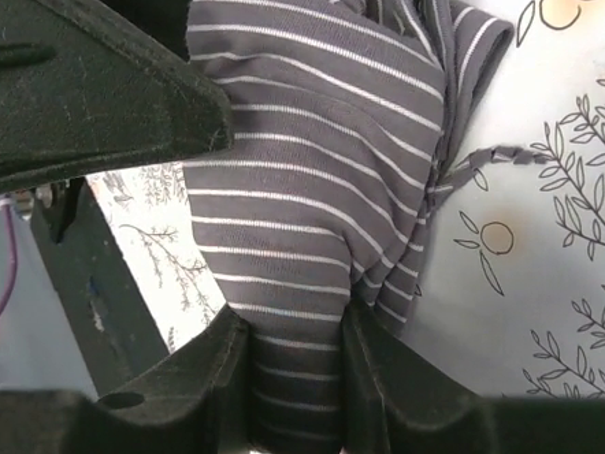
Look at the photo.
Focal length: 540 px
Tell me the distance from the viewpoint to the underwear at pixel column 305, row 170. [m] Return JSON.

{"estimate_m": 0.115}

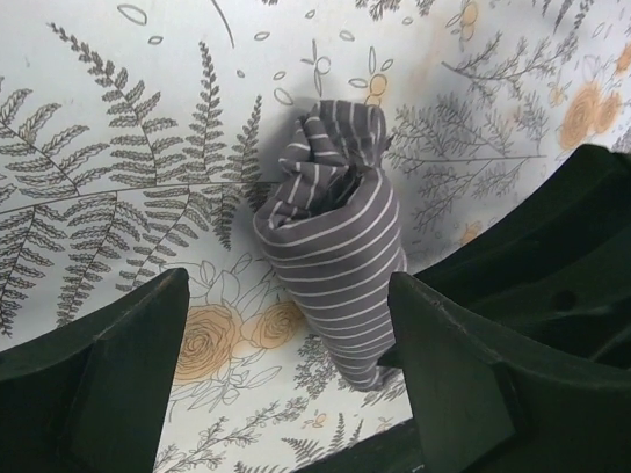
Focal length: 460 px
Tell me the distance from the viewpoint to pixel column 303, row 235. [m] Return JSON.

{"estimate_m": 0.155}

